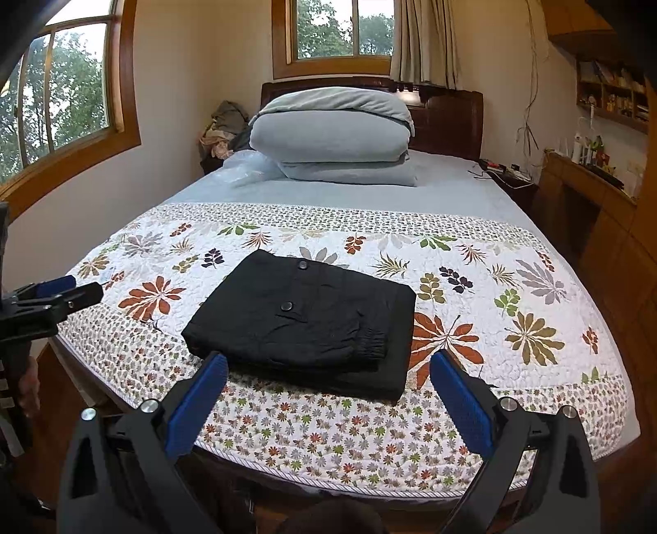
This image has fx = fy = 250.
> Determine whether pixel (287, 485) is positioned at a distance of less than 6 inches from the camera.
nope
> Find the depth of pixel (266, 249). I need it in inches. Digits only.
26.5
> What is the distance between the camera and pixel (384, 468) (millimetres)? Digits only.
243
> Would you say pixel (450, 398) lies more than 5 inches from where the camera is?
nope
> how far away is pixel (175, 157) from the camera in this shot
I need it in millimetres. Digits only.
1604
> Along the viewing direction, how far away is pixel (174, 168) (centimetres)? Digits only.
163.0
